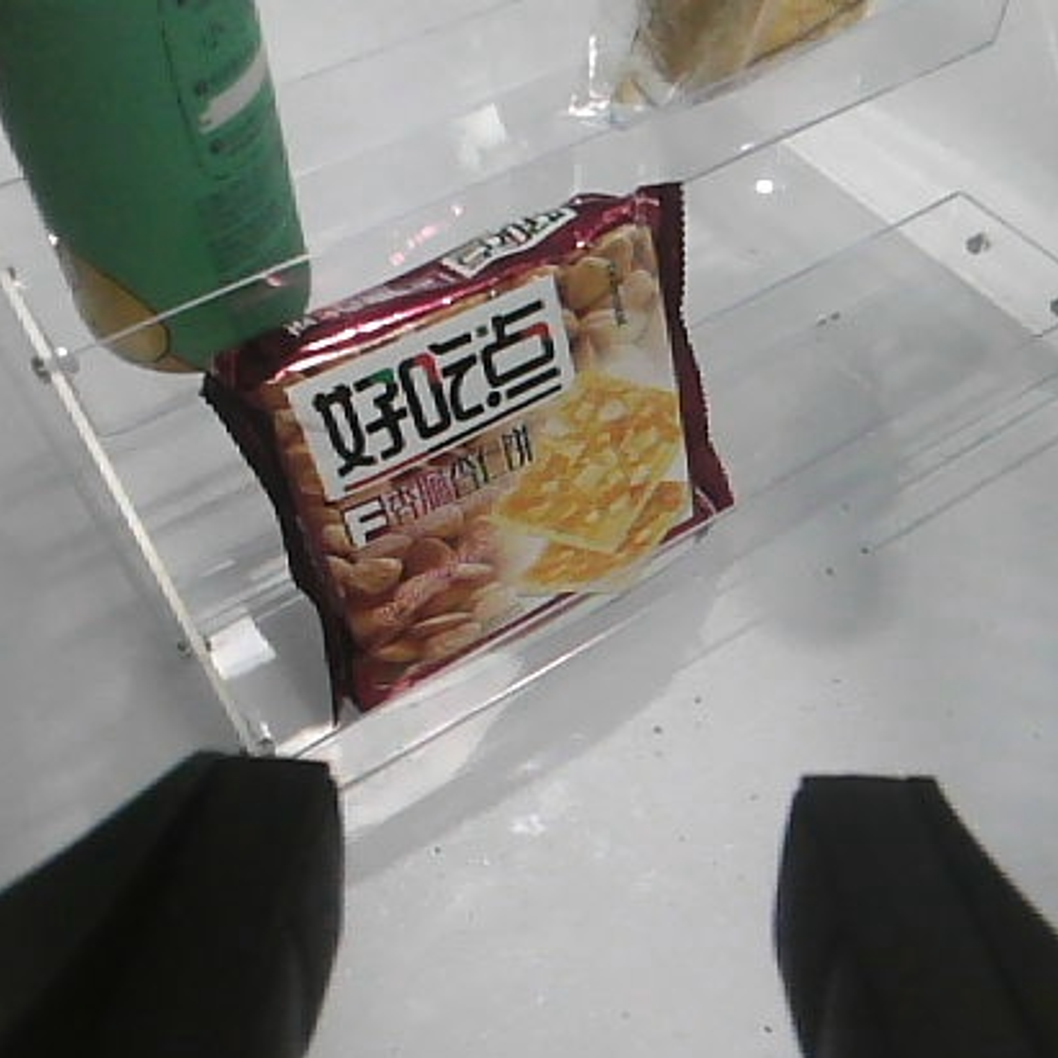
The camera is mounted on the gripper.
<question>If the maroon-edged cracker packet at column 474, row 438 got shoved toward the green bottle at column 137, row 104, would it move to the right from the camera's view?</question>
<answer>no</answer>
<question>If you scanned the image starting at its left edge, which would you reach last, the green bottle at column 137, row 104 or the maroon-edged cracker packet at column 474, row 438?</question>
<answer>the maroon-edged cracker packet</answer>
<question>If this photo were flipped upside down, would the maroon-edged cracker packet at column 474, row 438 appear below the green bottle at column 137, row 104?</question>
<answer>no</answer>
